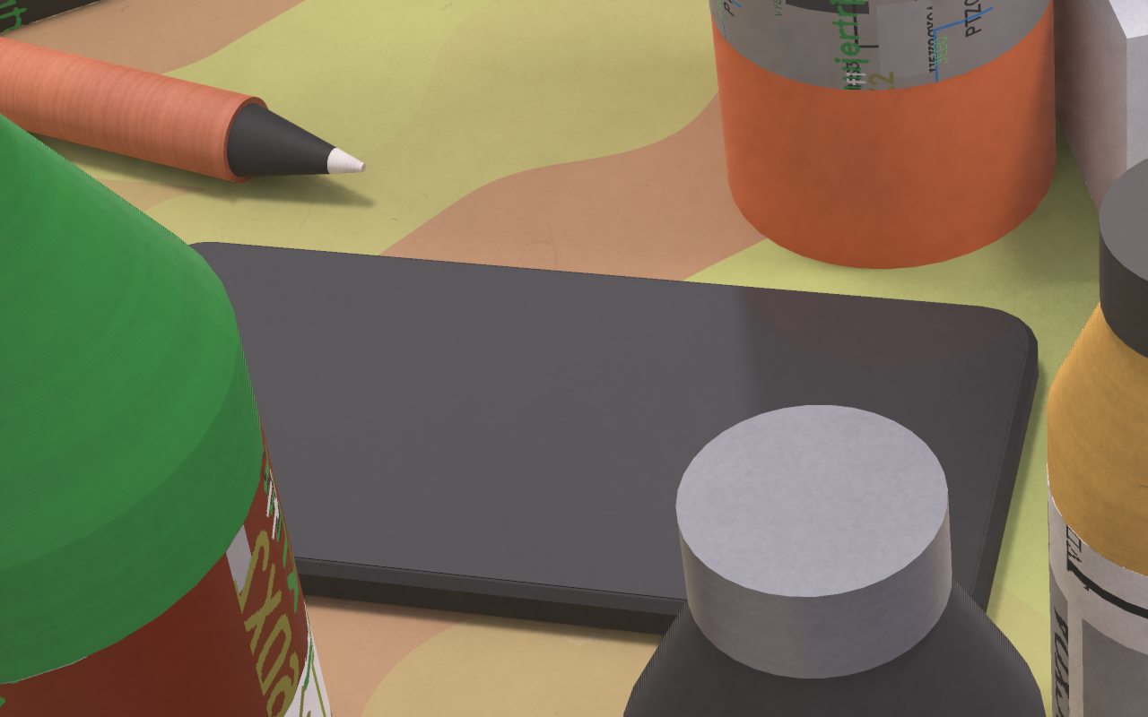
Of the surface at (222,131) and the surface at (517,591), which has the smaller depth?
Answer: the surface at (517,591)
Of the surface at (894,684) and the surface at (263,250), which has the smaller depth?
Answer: the surface at (894,684)
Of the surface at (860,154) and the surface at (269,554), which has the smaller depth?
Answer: the surface at (269,554)
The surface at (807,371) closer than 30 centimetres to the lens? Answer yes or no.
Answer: no
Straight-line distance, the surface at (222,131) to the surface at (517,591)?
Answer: about 13.0 centimetres
